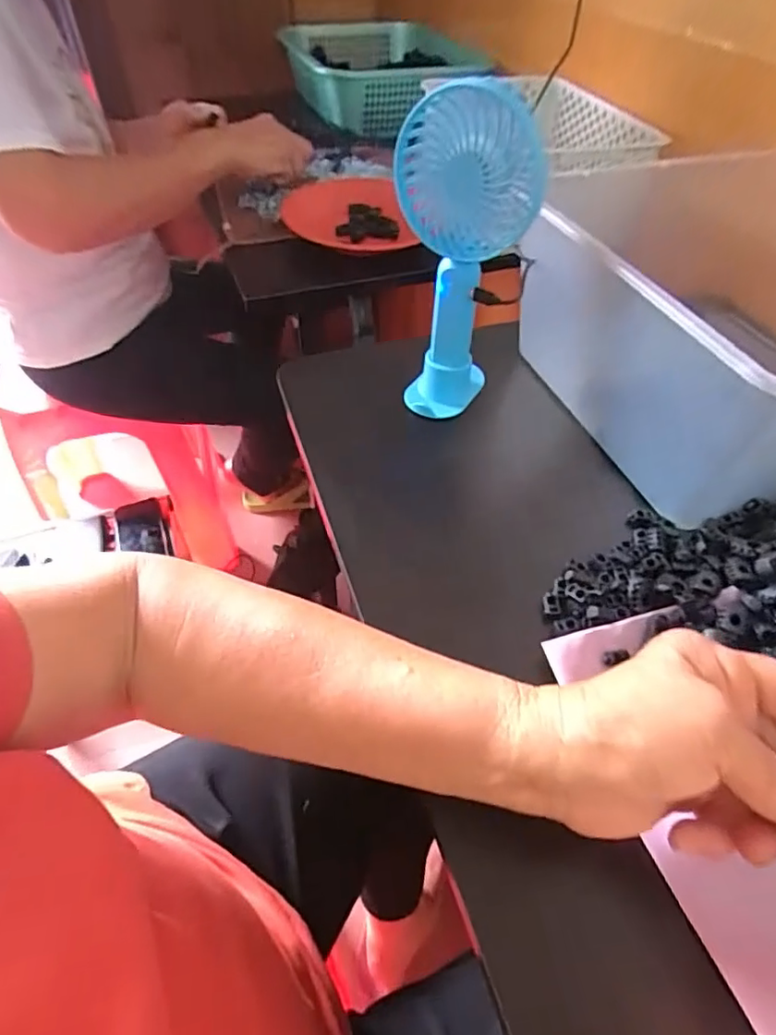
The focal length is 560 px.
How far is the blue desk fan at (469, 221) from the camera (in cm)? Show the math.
Opposite edges: (461, 77), (461, 413)
Actual span ≈ 24.7 cm
Span in the image = 413 - 77 = 336 px
Depth = focal length × actual span / span in the image = 560 × 24.7 / 336 = 41.2 cm
